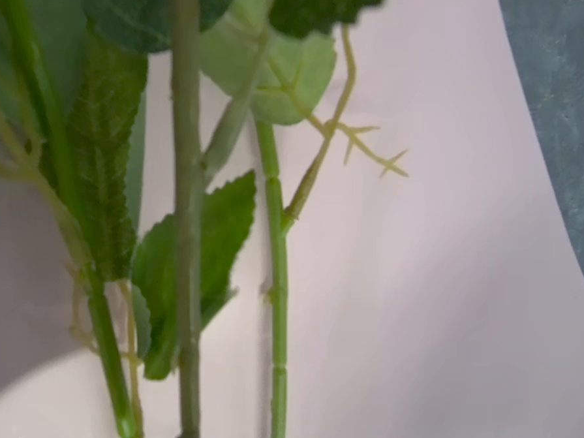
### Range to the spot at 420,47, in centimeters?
17.8

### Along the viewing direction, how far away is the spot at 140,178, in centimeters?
9.1

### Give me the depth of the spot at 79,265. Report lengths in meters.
0.087

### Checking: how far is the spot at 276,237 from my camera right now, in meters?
0.135

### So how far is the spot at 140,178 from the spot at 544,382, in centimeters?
28.7

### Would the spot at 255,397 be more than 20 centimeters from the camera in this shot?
no

